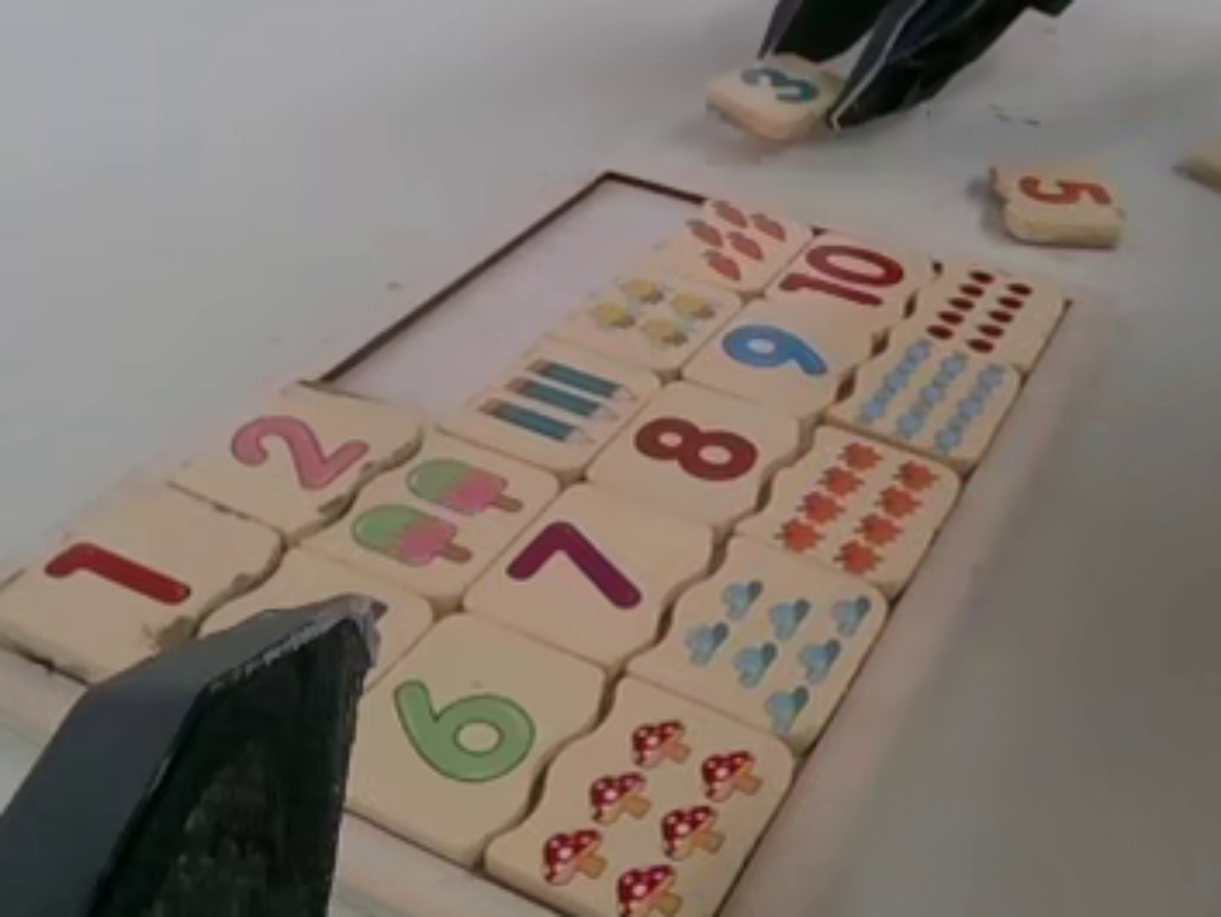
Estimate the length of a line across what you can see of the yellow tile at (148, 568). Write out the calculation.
Physical span ≈ 3.5 cm
Edges: (34, 656), (221, 513)
Span in the image = √((221 - 34)² + (656 - 513)²) = 235 px
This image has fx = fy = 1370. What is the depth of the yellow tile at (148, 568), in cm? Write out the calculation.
Depth = focal length × physical span / span in the image = 1370 × 3.5 / 235 = 20.4 cm
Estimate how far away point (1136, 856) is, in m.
0.178
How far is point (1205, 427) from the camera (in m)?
0.262
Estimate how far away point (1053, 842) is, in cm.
17.8
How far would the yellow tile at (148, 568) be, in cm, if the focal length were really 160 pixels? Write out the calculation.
Depth = focal length × physical span / span in the image = 160 × 3.5 / 235 = 2.4 cm
